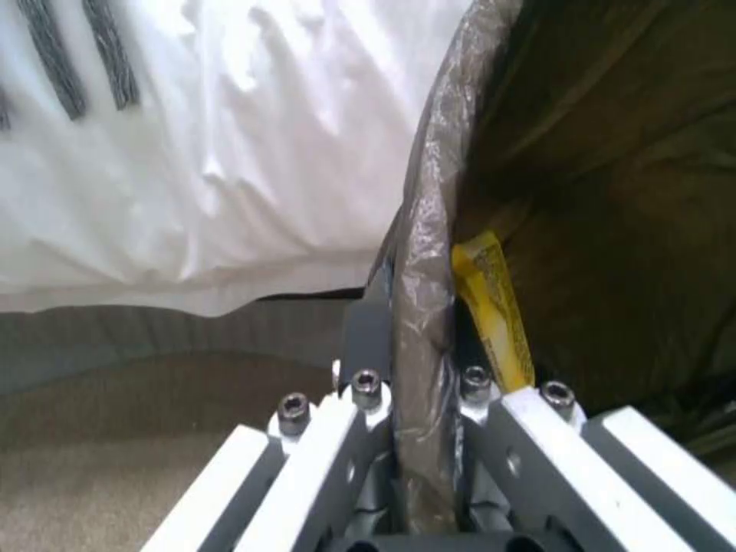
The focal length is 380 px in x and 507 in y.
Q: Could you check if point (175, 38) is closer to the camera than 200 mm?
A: no
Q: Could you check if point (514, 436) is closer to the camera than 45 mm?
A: no
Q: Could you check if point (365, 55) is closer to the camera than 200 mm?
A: no
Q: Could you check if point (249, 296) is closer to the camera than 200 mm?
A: no
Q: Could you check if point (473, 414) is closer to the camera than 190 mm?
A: yes
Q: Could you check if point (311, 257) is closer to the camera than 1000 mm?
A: yes
